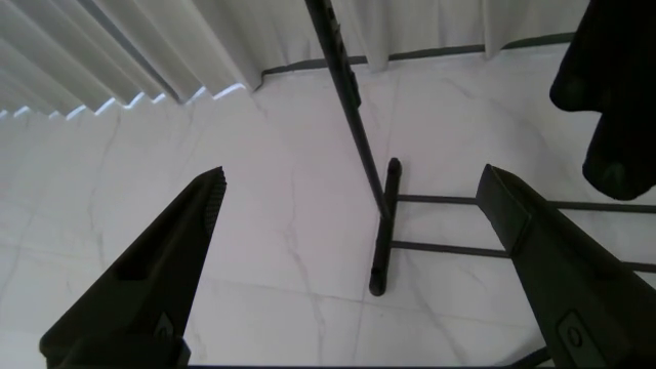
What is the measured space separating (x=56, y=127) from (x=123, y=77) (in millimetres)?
568

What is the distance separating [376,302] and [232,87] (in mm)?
1102

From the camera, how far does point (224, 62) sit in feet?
4.334

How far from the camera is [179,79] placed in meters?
1.457

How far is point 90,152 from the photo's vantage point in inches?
61.18

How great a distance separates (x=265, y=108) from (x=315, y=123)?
0.254 m

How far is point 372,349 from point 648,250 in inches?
25.48

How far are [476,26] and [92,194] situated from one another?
1.616 metres

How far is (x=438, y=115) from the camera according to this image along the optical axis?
1.085 metres

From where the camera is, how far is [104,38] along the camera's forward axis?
133.4cm

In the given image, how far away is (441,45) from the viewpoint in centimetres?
119.5

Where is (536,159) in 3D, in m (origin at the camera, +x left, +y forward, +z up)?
(-0.580, 0.908, 0.073)

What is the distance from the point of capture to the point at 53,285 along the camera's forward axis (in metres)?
1.188

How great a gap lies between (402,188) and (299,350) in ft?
1.710

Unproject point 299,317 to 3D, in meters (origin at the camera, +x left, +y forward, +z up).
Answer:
(0.066, 0.872, -0.344)

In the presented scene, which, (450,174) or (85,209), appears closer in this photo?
(450,174)

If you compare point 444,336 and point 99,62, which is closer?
point 444,336

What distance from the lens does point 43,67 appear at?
1.571 meters

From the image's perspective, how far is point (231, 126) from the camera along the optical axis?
136.2cm

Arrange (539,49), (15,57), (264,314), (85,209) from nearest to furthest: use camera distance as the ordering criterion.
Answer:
(264,314) → (539,49) → (85,209) → (15,57)

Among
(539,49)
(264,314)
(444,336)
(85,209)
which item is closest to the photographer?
(444,336)

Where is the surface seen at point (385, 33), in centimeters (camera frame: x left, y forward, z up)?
(-21.7, 118.7, 54.6)
